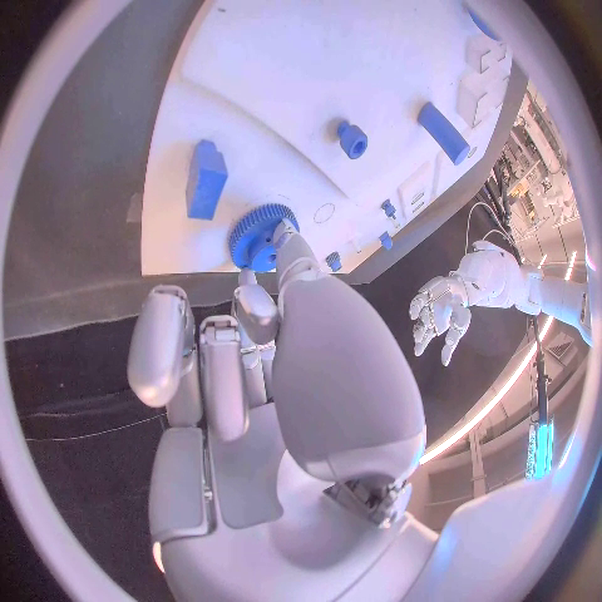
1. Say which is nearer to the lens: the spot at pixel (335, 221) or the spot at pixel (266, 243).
spot at pixel (266, 243)
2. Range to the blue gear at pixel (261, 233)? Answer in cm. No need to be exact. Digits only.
12
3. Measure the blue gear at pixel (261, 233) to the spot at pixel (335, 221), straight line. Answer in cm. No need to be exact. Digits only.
9
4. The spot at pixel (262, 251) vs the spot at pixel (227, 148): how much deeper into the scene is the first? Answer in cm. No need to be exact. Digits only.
6
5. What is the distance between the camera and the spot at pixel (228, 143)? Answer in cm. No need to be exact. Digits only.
7
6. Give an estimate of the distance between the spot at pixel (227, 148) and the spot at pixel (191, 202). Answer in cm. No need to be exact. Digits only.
3
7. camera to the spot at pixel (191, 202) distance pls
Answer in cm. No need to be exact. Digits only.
6
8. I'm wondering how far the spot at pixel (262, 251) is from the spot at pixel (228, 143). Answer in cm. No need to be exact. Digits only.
7
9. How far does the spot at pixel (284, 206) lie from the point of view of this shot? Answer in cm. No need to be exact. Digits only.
12
